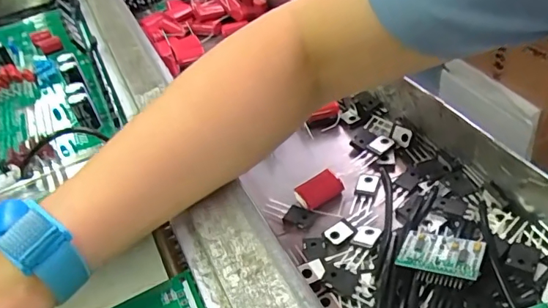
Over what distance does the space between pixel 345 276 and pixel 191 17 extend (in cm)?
40.9

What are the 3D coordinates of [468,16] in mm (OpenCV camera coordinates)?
(97, -68, 233)

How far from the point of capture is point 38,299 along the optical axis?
20.9cm

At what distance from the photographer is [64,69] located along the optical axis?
1.364 feet

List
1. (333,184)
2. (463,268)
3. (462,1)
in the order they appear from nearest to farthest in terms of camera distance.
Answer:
(462,1)
(463,268)
(333,184)

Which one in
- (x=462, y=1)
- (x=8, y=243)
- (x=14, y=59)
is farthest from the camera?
(x=14, y=59)

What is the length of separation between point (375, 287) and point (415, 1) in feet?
0.542

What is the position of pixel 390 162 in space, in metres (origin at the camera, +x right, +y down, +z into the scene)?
(0.091, 0.007, 0.368)

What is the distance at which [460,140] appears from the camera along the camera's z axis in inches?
13.05

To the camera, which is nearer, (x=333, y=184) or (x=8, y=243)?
(x=8, y=243)

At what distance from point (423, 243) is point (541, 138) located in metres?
0.973

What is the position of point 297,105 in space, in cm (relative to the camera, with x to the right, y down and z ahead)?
(1.5, -3.0, 29.2)

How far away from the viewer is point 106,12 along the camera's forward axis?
52.1 cm

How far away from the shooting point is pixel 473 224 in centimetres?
30.1

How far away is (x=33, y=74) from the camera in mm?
452

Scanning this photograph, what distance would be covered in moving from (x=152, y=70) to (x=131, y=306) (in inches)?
8.91

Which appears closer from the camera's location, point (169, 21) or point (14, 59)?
point (14, 59)

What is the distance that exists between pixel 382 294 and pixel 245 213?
93 millimetres

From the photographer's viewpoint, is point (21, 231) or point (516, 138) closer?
point (21, 231)

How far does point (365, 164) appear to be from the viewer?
370mm

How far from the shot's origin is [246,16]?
56.2 cm

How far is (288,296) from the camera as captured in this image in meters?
0.232

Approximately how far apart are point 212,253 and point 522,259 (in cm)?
17.8
